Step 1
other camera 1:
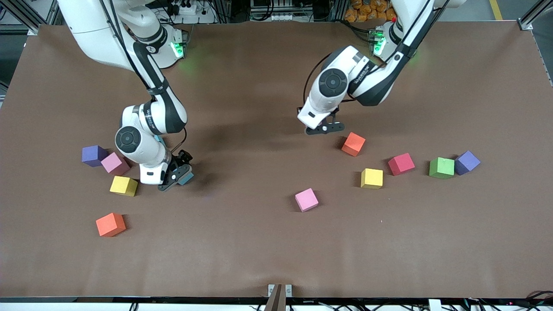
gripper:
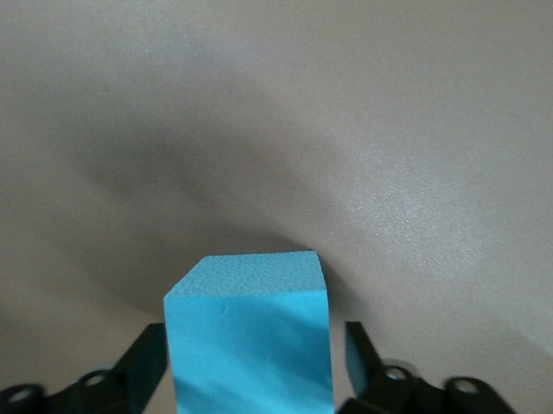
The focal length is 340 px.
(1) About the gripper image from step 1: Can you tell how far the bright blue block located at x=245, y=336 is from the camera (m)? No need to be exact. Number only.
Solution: 0.11
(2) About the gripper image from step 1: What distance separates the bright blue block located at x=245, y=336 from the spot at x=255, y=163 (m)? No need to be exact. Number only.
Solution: 0.09
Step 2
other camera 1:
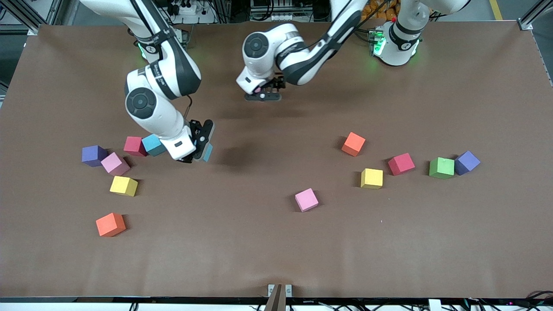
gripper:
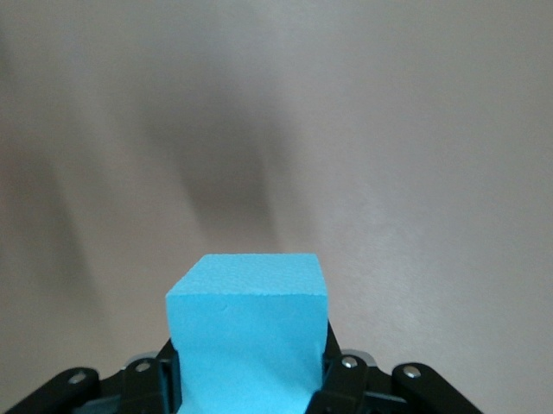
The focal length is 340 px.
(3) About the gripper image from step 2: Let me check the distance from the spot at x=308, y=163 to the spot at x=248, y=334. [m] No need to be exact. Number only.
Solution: 0.21
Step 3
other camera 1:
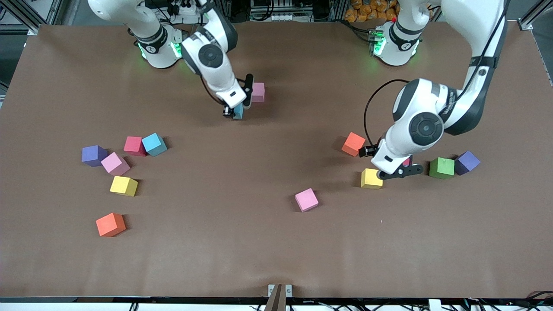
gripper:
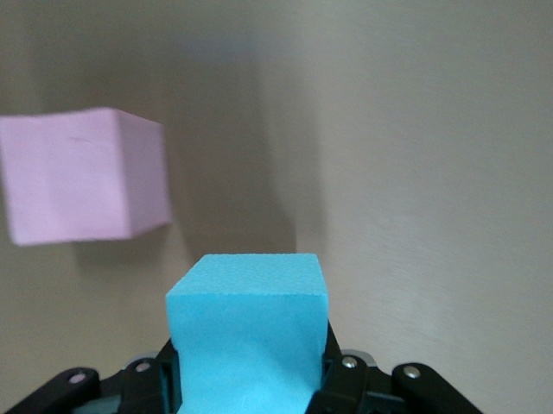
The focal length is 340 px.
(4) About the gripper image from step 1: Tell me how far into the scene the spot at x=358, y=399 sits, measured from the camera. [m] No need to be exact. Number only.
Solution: 0.09
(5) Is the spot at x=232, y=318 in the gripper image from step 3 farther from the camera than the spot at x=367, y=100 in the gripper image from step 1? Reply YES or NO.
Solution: NO
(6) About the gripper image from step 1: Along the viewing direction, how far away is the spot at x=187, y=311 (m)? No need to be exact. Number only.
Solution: 0.12
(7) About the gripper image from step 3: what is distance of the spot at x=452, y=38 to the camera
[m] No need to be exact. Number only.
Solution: 0.19
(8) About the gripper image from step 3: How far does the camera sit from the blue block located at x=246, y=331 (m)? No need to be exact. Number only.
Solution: 0.12
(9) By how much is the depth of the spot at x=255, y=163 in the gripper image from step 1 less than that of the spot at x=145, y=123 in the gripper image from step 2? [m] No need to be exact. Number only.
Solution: 0.14
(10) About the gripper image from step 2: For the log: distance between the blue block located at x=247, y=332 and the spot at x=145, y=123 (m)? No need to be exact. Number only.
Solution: 0.26
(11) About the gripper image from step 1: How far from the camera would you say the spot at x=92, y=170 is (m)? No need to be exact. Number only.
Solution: 0.17
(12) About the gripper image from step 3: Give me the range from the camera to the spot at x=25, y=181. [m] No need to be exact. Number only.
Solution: 0.16
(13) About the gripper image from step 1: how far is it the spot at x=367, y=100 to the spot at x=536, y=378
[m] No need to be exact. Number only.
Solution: 0.17
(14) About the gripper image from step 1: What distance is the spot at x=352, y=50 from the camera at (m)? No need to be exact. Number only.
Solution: 0.16
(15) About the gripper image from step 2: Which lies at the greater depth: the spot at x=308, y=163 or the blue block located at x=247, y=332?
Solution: spot at x=308, y=163
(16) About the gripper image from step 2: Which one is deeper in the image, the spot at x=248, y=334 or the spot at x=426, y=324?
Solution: spot at x=426, y=324
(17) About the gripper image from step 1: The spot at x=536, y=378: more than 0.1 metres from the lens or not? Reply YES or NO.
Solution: YES
